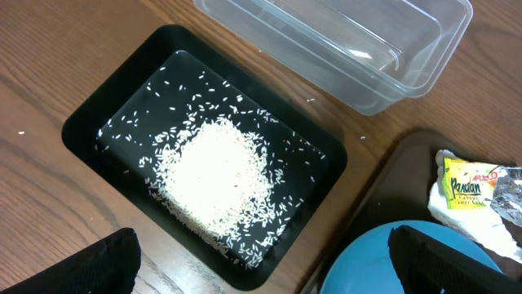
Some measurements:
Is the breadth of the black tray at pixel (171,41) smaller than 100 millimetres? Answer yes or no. No
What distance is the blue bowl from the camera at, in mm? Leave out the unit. 293
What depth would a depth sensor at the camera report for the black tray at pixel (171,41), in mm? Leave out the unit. 331
